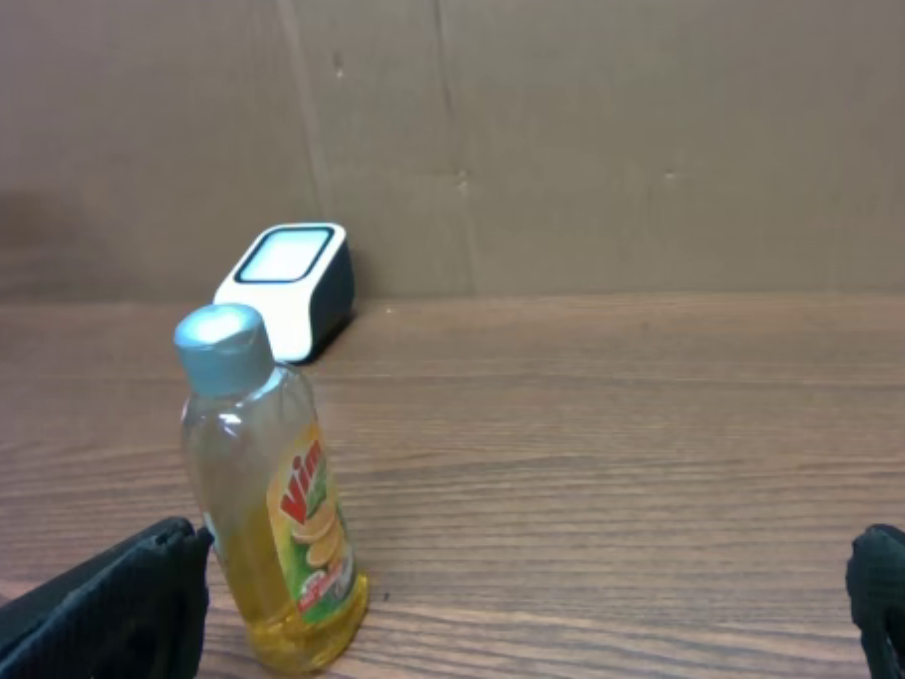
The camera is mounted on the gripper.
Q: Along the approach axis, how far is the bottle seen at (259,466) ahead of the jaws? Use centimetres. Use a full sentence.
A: Moving straight along its axis, the tool tip reaches the level of the bottle seen at (259,466) after 13 centimetres.
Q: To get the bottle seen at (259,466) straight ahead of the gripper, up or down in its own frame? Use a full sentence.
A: For pointing at the bottle seen at (259,466), the required vertical shift in the gripper frame is down.
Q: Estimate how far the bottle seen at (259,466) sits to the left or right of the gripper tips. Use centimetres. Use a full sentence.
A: In the left-right direction, the bottle seen at (259,466) is displaced from the claw by 11 centimetres to the left.
